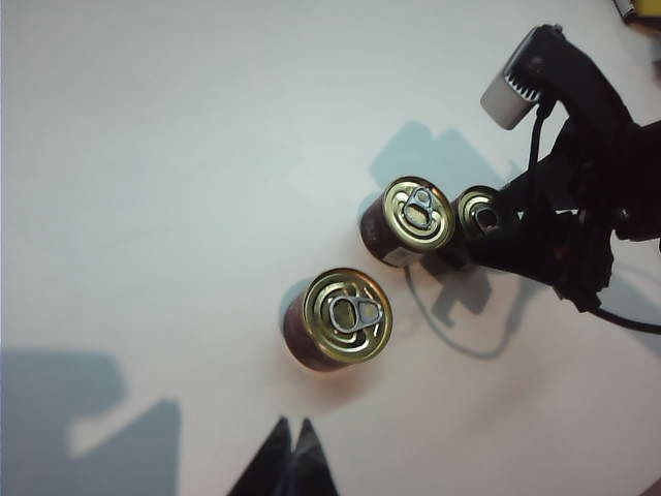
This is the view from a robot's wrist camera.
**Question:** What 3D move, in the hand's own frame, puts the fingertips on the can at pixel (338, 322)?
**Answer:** Right by 0.7 centimeters / down by 7.8 centimeters / forward by 13.7 centimeters

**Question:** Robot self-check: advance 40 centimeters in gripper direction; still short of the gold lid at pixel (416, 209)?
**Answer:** No

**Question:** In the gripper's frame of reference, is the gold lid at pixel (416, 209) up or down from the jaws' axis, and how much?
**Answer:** Down by 4.6 centimeters

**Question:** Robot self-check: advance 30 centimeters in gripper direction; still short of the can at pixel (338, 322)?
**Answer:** No

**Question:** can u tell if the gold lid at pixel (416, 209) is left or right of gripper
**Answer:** right

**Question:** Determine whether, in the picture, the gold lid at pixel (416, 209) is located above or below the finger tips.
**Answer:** Above

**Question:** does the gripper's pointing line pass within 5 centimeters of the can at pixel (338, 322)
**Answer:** No

